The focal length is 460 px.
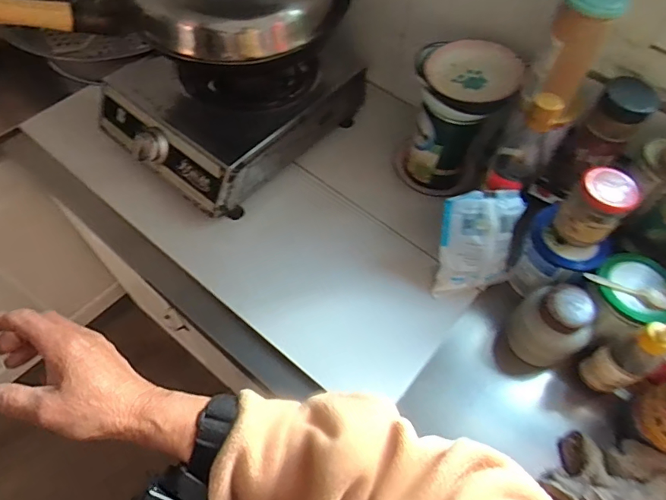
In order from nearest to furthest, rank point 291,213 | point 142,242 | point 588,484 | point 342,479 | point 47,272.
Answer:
point 342,479
point 588,484
point 142,242
point 291,213
point 47,272

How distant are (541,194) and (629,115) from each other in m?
0.15

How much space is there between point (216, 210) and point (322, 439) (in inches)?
17.61

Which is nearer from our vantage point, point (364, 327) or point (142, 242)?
point (142, 242)

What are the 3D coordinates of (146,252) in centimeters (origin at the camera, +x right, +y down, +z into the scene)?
(-28.8, 0.4, 71.5)

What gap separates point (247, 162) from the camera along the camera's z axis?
67.0 cm

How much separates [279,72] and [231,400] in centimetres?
61.0

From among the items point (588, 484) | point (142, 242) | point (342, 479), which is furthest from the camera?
point (142, 242)

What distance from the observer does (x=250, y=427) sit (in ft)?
1.06

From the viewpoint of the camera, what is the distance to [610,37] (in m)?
0.61

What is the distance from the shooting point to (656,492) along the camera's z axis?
1.706 ft

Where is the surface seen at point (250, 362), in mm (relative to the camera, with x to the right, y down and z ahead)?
(-112, 153, 632)

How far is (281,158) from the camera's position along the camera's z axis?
751mm

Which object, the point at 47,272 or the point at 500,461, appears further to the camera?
the point at 47,272

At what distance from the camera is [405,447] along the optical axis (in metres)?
0.32

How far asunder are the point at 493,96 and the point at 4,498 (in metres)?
1.33

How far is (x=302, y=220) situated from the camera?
790 millimetres

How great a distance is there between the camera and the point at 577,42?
0.57 m

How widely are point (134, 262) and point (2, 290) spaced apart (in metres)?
0.54

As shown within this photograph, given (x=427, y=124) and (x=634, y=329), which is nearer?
(x=634, y=329)

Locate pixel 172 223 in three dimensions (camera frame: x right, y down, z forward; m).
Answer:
(-0.271, -0.046, 0.786)

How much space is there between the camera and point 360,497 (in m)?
0.30

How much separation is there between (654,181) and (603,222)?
116 mm
